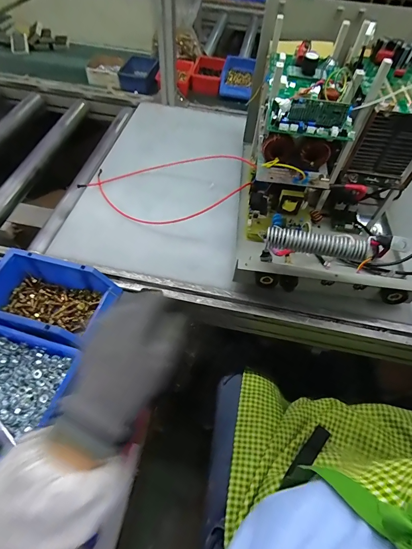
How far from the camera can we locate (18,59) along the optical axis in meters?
0.99

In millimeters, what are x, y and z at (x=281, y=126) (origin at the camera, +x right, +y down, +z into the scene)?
(108, -211, 426)

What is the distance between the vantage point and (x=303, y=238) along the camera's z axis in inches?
17.27

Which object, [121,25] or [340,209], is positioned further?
[121,25]

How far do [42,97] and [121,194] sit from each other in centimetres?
54.9

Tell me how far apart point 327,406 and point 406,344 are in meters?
0.19

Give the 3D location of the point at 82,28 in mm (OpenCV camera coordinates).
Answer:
(-468, -929, 1134)

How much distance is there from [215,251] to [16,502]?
46.0 centimetres

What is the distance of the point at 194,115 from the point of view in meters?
0.86

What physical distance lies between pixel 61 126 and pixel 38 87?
207mm

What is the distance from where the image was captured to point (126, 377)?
9.76 inches

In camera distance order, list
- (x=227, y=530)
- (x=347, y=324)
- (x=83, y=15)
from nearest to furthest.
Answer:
(x=227, y=530) < (x=347, y=324) < (x=83, y=15)

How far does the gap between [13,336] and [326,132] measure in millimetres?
527

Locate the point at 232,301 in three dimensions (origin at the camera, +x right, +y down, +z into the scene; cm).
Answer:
(4.8, 4.9, 54.3)

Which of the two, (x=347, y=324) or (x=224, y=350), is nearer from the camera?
(x=347, y=324)

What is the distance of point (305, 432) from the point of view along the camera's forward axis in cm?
53.0

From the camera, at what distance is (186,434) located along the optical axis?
1025 mm

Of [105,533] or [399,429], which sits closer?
[399,429]

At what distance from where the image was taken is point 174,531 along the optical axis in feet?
2.96

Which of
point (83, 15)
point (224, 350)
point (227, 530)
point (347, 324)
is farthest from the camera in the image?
point (83, 15)

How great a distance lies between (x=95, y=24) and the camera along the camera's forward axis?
3.732 feet

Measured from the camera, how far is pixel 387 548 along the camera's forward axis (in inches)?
6.94

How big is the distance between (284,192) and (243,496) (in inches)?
20.67
